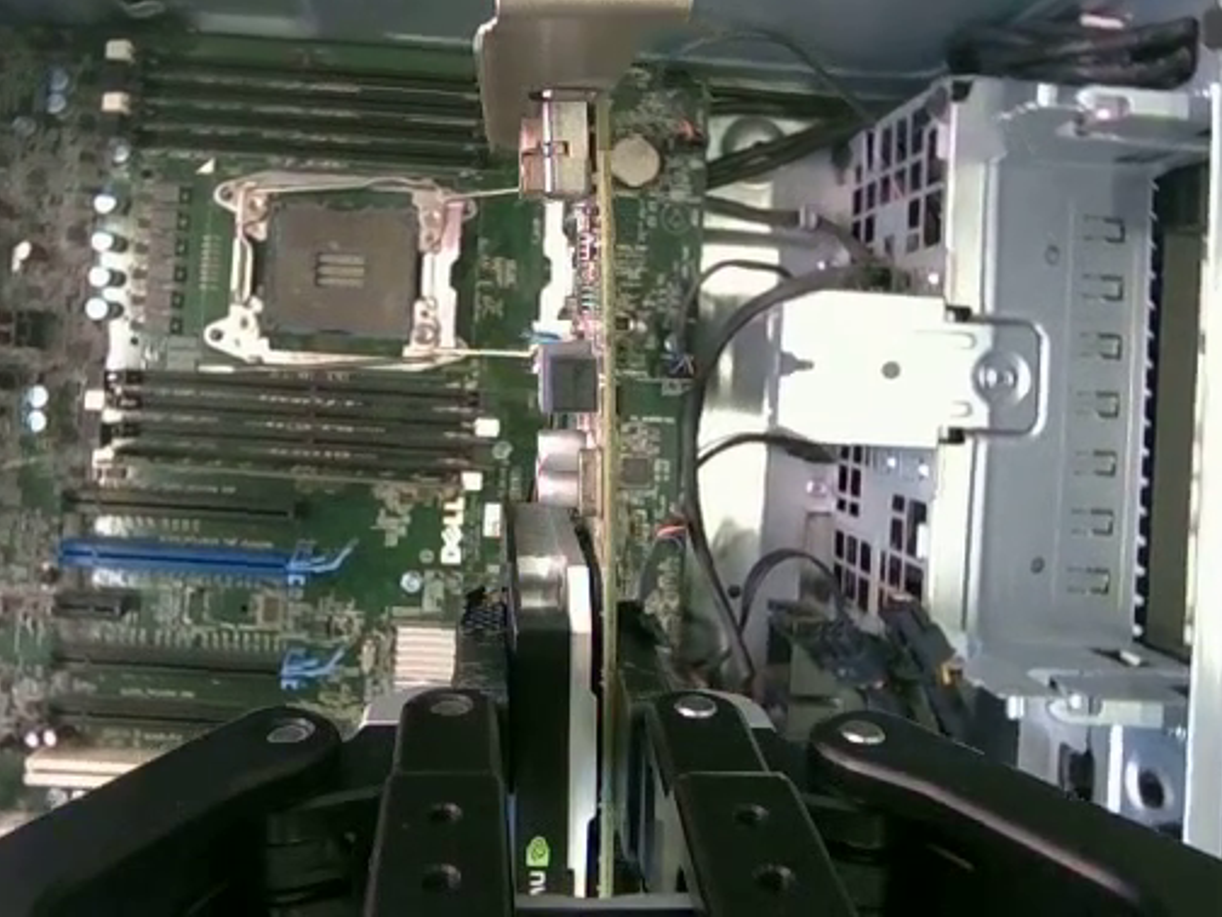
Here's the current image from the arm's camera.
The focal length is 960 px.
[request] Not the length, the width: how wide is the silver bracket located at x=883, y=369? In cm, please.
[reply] Around 4.8cm, I'd say.
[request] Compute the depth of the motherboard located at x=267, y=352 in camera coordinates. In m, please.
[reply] 0.376m from the camera.
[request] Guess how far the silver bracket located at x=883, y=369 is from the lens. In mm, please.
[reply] About 304mm.
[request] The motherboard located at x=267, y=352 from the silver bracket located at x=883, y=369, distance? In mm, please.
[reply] Approximately 227mm.
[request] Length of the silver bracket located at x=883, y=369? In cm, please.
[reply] Maybe 8.6cm.
